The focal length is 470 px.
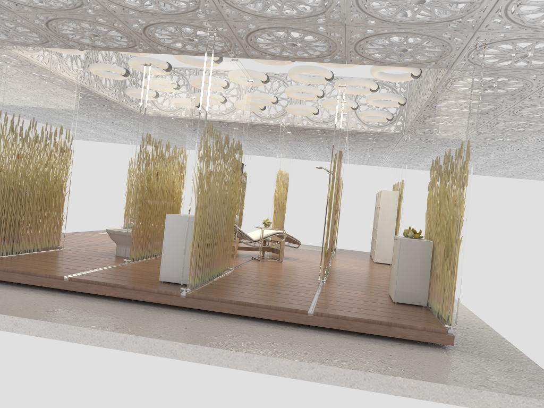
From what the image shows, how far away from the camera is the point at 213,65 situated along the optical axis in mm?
4639

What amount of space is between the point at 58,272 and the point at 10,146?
5.51ft

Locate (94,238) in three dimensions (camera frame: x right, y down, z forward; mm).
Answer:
(-3218, 630, 8532)

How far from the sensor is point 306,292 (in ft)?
17.5

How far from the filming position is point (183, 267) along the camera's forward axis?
4.63 meters

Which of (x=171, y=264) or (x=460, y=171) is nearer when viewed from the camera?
(x=460, y=171)

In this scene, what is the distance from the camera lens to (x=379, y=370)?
11.2 ft

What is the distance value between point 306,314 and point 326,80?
432 centimetres

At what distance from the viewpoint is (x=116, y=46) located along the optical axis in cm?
616

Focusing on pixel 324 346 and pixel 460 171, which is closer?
pixel 324 346

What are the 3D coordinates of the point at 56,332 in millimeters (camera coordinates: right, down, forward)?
(-1712, 1021, 3735)

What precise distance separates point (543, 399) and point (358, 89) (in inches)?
233

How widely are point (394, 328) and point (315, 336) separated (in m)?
0.72

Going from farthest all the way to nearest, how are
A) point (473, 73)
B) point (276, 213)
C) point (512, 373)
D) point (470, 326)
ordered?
point (276, 213) → point (470, 326) → point (473, 73) → point (512, 373)

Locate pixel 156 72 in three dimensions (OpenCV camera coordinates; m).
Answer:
(-1.54, -1.76, 6.30)

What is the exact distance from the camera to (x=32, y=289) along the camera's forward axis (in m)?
4.78

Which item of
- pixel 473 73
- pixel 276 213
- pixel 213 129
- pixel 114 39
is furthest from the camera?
pixel 276 213

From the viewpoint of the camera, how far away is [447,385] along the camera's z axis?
3256 millimetres

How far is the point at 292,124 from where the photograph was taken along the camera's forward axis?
10889mm

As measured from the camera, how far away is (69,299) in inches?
179

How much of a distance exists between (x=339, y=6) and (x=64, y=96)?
406cm

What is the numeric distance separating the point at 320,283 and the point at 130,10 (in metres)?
3.87

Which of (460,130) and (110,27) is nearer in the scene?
(460,130)
